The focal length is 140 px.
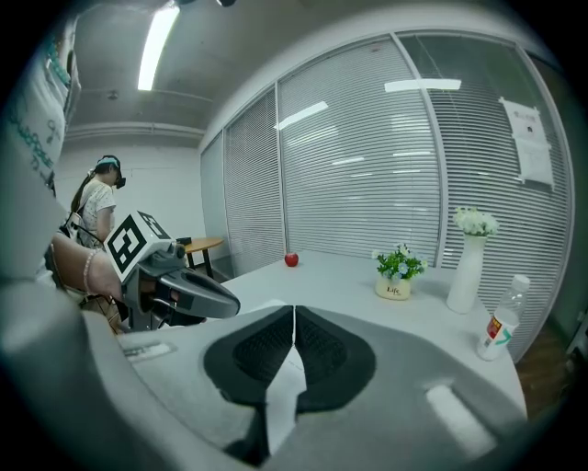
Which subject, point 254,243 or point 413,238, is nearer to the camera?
point 413,238

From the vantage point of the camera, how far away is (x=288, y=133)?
101.9cm

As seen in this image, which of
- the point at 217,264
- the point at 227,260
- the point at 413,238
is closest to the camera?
the point at 413,238

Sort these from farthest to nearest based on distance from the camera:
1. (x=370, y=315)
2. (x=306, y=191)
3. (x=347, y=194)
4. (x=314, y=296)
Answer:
(x=306, y=191), (x=347, y=194), (x=314, y=296), (x=370, y=315)

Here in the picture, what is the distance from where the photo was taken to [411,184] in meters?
0.61

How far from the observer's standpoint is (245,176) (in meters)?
1.46

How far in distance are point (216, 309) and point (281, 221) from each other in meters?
1.12

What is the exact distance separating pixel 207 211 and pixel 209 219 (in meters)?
0.20

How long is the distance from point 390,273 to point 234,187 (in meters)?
1.82

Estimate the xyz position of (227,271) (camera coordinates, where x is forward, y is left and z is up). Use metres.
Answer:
(2.202, 1.168, -0.589)

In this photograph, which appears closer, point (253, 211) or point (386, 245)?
point (386, 245)

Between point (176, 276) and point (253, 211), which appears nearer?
point (176, 276)

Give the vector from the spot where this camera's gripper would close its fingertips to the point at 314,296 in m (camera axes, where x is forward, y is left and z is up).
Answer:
(0.370, -0.077, -0.161)

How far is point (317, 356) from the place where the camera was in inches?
2.89

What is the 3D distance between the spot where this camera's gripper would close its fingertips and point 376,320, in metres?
0.37

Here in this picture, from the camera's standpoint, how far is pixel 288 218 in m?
1.19

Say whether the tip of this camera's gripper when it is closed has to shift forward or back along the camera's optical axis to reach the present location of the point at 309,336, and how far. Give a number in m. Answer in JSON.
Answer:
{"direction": "back", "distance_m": 0.024}

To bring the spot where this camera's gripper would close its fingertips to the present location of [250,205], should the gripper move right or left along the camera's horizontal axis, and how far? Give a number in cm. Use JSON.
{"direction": "left", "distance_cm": 49.7}

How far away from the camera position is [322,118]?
0.82 metres

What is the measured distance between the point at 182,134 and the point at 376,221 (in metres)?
3.57

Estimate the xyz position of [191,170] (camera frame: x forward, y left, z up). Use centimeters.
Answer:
(233.4, 217.6, 140.3)

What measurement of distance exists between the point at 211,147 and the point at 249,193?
1.56 m

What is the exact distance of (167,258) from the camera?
0.14 meters

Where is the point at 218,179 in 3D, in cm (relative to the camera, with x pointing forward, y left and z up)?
(192.0, 121.4, 90.8)

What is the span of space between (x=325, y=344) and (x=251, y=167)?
5.363 feet

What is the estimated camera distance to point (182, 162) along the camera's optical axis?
2.18 metres

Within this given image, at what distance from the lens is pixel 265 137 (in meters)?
1.19
